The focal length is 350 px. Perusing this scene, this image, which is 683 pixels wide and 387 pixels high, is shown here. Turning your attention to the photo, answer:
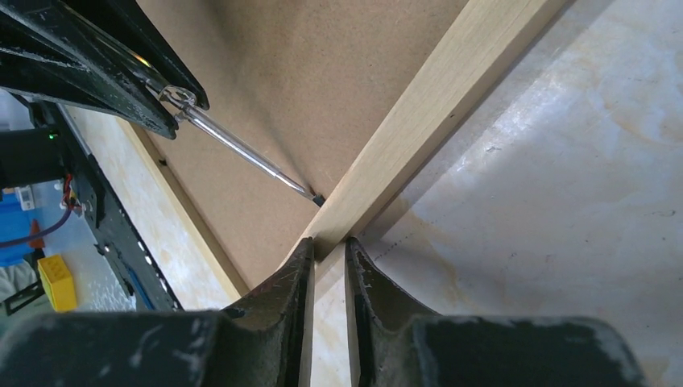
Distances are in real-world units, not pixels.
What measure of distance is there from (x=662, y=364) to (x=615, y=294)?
0.021 metres

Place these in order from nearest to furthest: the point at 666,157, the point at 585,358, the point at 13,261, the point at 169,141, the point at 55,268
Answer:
1. the point at 585,358
2. the point at 666,157
3. the point at 169,141
4. the point at 55,268
5. the point at 13,261

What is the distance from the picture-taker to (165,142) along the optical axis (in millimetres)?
233

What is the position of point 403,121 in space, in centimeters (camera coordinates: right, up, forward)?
(1.9, 2.3, 10.6)

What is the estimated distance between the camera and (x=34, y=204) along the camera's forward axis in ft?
2.300

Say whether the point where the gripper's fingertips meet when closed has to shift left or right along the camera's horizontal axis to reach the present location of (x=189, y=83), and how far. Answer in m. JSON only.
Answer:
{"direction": "left", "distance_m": 0.059}

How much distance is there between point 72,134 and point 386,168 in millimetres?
441

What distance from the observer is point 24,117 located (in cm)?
50.4

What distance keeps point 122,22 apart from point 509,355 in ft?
0.519

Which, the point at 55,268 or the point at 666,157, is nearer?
the point at 666,157

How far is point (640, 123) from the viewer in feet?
0.270

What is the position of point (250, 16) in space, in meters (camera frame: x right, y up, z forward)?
(-0.039, 0.077, 0.148)

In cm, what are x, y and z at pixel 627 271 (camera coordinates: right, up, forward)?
(7.6, -2.0, 9.2)

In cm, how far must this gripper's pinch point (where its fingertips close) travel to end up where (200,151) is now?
10.8

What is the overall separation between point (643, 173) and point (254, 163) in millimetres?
133

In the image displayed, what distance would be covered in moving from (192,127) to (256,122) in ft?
0.209

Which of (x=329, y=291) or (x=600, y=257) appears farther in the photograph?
(x=329, y=291)

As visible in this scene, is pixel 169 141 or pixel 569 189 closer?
pixel 569 189

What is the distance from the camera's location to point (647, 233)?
87 millimetres

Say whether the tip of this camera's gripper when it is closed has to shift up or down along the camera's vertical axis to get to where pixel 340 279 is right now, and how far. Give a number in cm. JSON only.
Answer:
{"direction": "down", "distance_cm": 2.0}

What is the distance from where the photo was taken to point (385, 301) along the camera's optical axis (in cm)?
8.1

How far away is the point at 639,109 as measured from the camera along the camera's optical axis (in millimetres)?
82

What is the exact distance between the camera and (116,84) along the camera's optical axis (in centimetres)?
12.6

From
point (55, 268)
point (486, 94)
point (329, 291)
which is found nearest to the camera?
point (486, 94)

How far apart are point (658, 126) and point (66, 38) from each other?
0.175 meters

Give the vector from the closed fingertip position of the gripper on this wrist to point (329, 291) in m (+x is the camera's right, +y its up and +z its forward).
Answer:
(-0.002, -0.027, 0.026)

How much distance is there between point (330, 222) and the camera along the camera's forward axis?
0.139 meters
